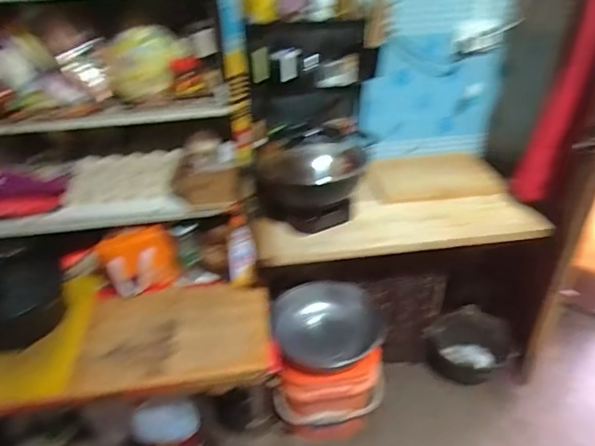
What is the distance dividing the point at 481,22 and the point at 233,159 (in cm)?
107.4

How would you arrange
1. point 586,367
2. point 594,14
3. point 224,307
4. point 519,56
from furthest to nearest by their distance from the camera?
point 586,367
point 519,56
point 224,307
point 594,14

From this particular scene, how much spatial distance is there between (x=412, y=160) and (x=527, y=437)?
1.127 m

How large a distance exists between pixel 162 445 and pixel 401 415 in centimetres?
91.5

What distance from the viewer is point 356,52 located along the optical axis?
153.6 cm

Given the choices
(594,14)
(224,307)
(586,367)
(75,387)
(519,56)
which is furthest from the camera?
(586,367)

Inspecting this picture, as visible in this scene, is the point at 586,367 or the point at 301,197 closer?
the point at 301,197

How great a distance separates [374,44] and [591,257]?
1568 millimetres

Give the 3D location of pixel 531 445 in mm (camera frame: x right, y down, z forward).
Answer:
(868, 824, 1619)

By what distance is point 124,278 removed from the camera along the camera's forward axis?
62.51 inches

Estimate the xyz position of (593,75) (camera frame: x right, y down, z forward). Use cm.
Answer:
(85.4, -42.7, 126.0)

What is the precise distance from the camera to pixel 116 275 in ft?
5.161

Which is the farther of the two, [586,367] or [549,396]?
[586,367]

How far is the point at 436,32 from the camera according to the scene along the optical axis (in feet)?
5.255

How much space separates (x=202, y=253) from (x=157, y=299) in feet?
0.750

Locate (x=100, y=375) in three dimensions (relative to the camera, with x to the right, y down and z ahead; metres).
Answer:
(-0.625, 0.483, 1.384)

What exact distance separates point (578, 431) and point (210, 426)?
136.2 centimetres

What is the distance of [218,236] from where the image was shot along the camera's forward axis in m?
1.631

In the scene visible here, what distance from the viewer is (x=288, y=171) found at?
141.2 cm

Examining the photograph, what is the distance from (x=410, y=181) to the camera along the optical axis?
1677 mm

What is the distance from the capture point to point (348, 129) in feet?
5.429

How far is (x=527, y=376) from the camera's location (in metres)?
1.718

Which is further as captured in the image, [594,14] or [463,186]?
[463,186]
